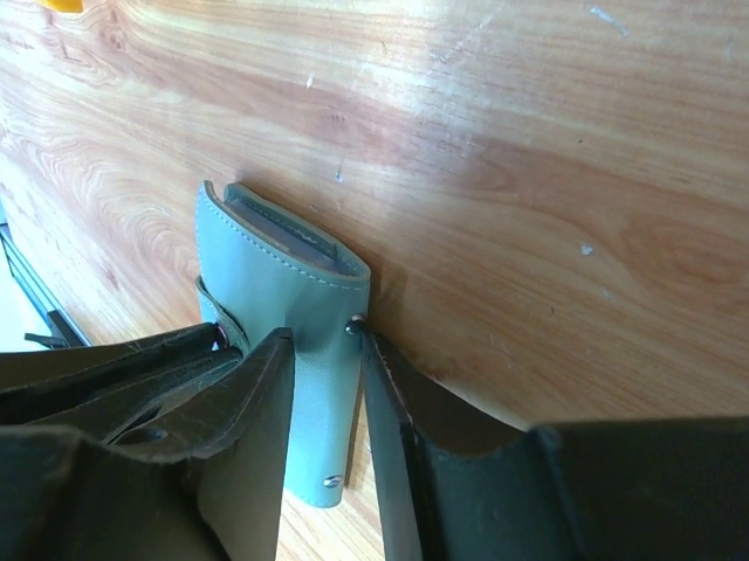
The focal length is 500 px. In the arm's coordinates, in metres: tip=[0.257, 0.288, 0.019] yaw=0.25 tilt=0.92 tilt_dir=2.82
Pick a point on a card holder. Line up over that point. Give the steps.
Card holder: at (289, 269)
Where the gripper would land: (333, 336)
Error right in the image ≈ -0.009 m
Error up in the image ≈ 0.022 m
Image right, in the arm's axes = (cos(yaw), sin(yaw)) = (cos(0.25), sin(0.25)) = (0.969, 0.247)
Image up, in the arm's axes = (-sin(yaw), cos(yaw)) = (-0.247, 0.969)
Move = error right × image right + error up × image up = -0.009 × (0.969, 0.247) + 0.022 × (-0.247, 0.969) = (-0.014, 0.019) m
New position = tip + move = (0.257, 0.288) + (-0.014, 0.019) = (0.243, 0.307) m
Distance to move = √((-0.014)² + 0.019²) = 0.024 m
Lined up before the move (within 0.02 m)? 0.024 ≥ 0.02, so no
